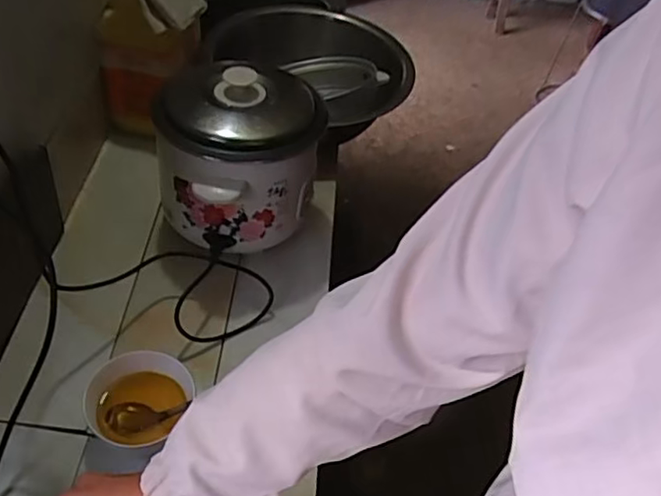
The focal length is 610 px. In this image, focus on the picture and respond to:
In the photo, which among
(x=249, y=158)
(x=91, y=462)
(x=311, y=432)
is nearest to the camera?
(x=311, y=432)

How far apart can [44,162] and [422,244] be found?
0.654 meters

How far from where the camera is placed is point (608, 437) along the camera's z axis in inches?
10.49

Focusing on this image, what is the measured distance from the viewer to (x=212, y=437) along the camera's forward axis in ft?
1.431

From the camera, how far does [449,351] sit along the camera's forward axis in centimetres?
35.8

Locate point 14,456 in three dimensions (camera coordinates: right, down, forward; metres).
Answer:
(-0.377, 0.247, 0.659)

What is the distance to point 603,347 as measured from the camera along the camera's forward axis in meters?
0.264

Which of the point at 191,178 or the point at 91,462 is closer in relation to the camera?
the point at 91,462

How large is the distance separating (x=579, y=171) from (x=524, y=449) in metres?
0.139

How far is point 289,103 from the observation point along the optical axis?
898 mm

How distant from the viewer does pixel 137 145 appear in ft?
3.660

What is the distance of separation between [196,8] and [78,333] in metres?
0.656

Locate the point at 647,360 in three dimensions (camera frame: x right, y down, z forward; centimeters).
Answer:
(12.1, 4.5, 25.1)

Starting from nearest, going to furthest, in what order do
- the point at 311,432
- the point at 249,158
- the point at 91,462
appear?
1. the point at 311,432
2. the point at 91,462
3. the point at 249,158

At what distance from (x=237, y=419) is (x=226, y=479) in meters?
0.050

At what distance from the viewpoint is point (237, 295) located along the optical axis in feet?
2.794

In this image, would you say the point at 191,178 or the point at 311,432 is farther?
the point at 191,178

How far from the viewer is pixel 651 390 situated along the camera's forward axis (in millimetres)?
251

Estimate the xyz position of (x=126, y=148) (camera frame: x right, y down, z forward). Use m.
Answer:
(-0.380, -0.181, 1.097)

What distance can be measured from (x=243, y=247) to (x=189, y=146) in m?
0.184

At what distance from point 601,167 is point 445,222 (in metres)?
0.111

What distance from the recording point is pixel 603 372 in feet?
0.872
